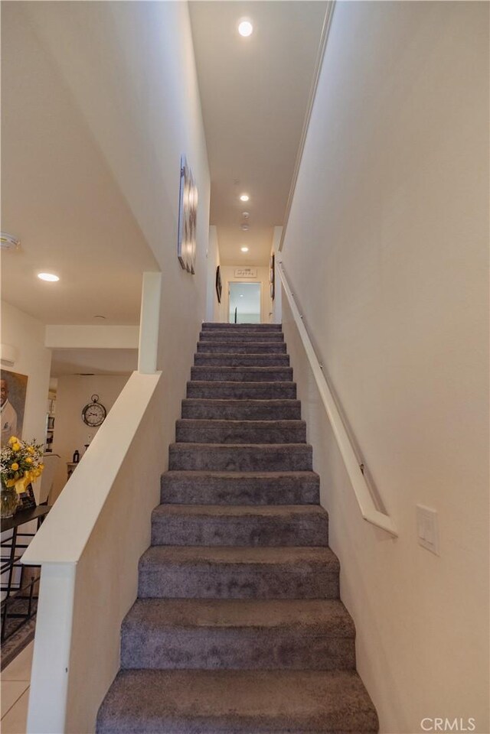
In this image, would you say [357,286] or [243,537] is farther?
[243,537]

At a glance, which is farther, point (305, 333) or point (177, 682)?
point (305, 333)

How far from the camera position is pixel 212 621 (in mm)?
1525

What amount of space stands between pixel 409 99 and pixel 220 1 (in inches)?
128

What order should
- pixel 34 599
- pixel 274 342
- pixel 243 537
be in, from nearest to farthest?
pixel 243 537, pixel 34 599, pixel 274 342

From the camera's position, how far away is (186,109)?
10.4 ft

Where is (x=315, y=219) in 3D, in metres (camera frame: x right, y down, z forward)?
(0.54, -1.12, 2.58)

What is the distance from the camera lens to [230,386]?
3260 mm

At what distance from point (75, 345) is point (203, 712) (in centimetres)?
308

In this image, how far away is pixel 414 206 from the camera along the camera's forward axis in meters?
1.09

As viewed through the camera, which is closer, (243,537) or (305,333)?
(243,537)

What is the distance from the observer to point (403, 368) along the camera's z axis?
114 centimetres

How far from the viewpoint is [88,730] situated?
1185 millimetres

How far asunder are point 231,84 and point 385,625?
5.07 metres

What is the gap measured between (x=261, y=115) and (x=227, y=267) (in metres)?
4.52

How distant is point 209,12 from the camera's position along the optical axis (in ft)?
10.5

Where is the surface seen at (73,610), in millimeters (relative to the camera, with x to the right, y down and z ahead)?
(-561, 797, 1109)

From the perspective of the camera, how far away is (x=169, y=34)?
7.99ft

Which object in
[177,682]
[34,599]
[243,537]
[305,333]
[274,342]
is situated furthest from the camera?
[274,342]

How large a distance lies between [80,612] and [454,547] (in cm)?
119

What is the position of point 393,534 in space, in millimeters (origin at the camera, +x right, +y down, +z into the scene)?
(506, 574, 1159)

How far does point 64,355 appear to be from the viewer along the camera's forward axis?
14.8 ft

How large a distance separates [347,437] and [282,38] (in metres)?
4.12
